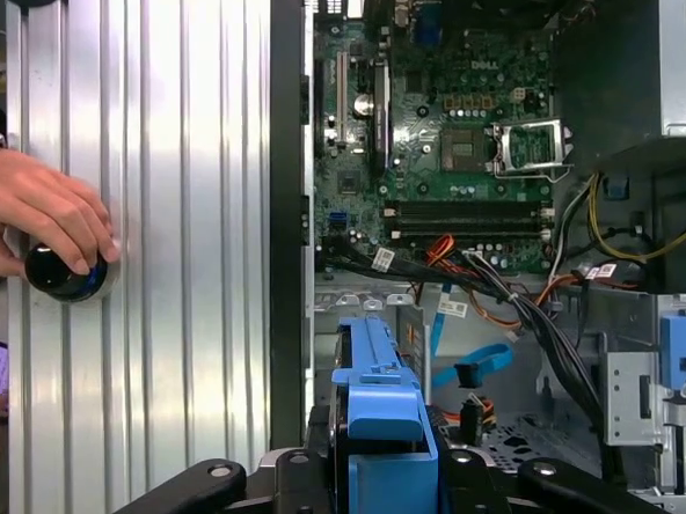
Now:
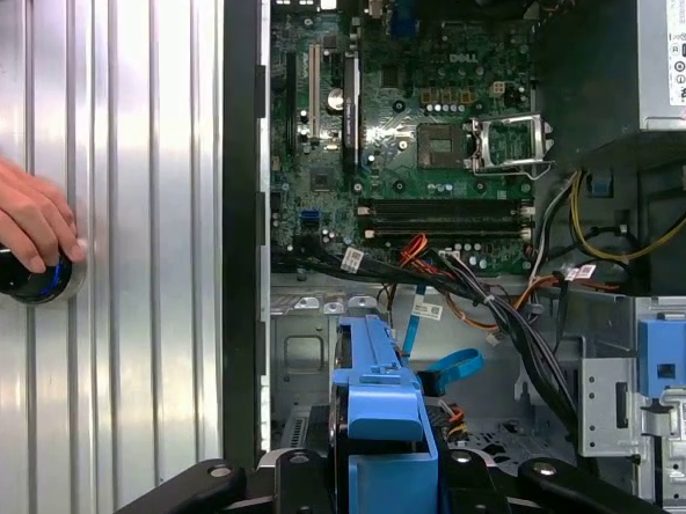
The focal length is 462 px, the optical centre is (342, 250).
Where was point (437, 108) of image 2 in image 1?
[459, 113]
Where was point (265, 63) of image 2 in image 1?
[309, 73]
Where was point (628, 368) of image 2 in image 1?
[651, 362]
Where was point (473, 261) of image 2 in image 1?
[494, 260]
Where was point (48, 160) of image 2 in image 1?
[83, 162]
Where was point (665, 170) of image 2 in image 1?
[680, 174]
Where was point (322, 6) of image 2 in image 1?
[349, 15]
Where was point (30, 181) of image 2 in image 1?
[67, 183]
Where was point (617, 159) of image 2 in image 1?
[634, 162]
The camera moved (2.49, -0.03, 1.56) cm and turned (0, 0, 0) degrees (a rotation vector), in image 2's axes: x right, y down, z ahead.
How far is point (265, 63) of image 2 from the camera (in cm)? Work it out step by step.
In image 1: (309, 73)
Lens distortion: small
Corrected for the turn = (309, 73) rotated by (0, 0, 0) degrees = (309, 73)
Parallax in x = 309 − 265 = 44 px
Pixels from centre = 309 − 342 = -33 px
Depth = (focal length × move right − pixels from centre × move ahead) ÷ parallax = (462 × 2.49 − (-33) × 1.56) ÷ 44 = (1150.38 − (-51.48)) ÷ 44 = 1201.86 ÷ 44 = 27.3 cm
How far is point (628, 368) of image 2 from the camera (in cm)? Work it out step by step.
In image 1: (651, 362)
Lens distortion: small
Corrected for the turn = (651, 362) rotated by (0, 0, 0) degrees = (651, 362)
Parallax in x = 651 − 628 = 23 px
Pixels from centre = 651 − 342 = 309 px
Depth = (focal length × move right − pixels from centre × move ahead) ÷ parallax = (462 × 2.49 − 309 × 1.56) ÷ 23 = (1150.38 − 482.04) ÷ 23 = 668.34 ÷ 23 = 29.1 cm
